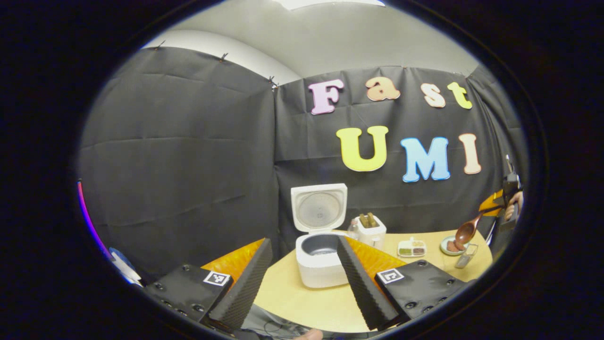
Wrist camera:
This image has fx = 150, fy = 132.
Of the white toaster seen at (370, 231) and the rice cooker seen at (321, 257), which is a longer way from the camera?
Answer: white toaster
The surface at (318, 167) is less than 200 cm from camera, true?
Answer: Yes
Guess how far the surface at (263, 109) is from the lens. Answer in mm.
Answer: 1169
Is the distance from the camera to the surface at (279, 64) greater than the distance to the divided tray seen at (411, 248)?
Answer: Yes
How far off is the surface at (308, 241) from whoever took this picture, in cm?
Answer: 64.9
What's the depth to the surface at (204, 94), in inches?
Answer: 26.7
